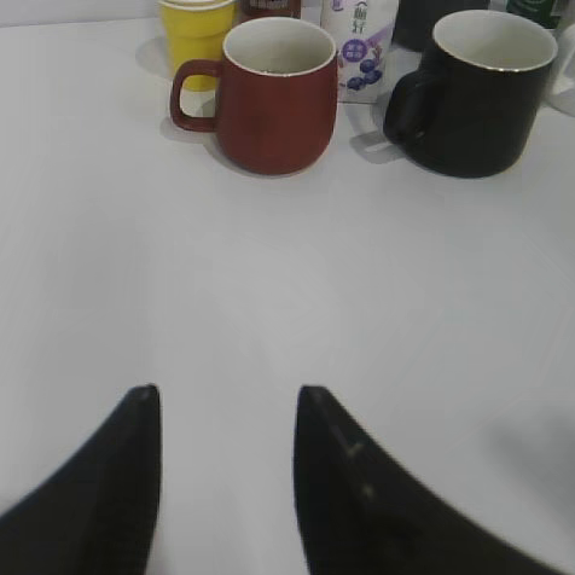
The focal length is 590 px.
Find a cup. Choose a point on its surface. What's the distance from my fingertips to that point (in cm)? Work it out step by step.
Where the fingertips would meet: pixel (223, 426), depth ~ 12.0 cm
Cup: pixel (460, 114), depth ~ 39.6 cm
Forward = object depth - fingertip depth = 39.6 - 12.0 = 27.6 cm
Right of the fingertips ~ 16.2 cm
Down from the fingertips ~ -13.5 cm
Straight-line distance = sqrt(forward**2 + right**2 + down**2) = sqrt(27.6**2 + 16.2**2 + (-13.5)**2) = 34.7 cm
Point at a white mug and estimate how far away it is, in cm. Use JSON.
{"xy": [573, 89], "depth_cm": 47.2}
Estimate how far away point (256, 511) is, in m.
0.274
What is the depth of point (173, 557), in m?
0.262
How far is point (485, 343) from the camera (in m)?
0.334
